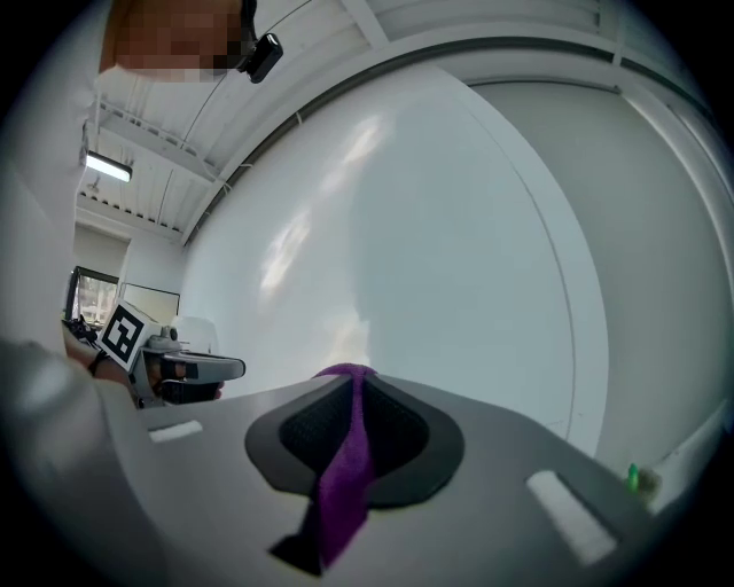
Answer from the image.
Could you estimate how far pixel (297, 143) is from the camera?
92.0 centimeters.

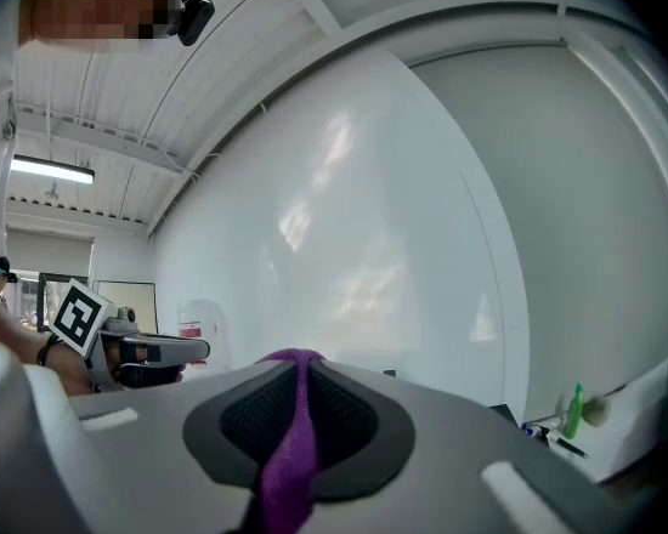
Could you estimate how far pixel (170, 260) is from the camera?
191.1 centimeters.

